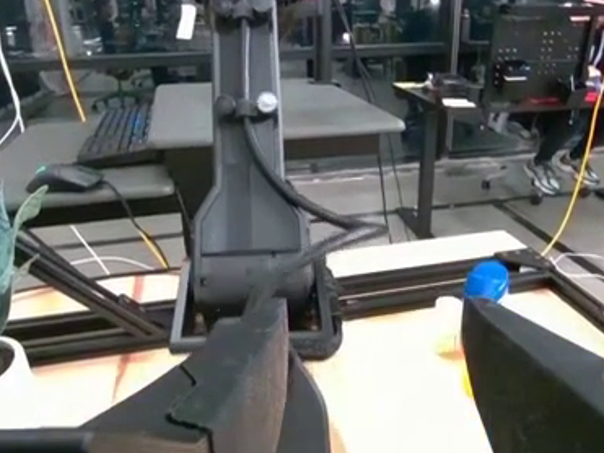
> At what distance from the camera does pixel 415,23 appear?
347.7cm
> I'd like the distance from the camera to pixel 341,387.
52.2cm
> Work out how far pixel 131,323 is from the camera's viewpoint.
58.6cm
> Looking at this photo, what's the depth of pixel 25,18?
307.1cm
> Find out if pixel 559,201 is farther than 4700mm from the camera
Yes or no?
no
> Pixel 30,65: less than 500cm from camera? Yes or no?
yes
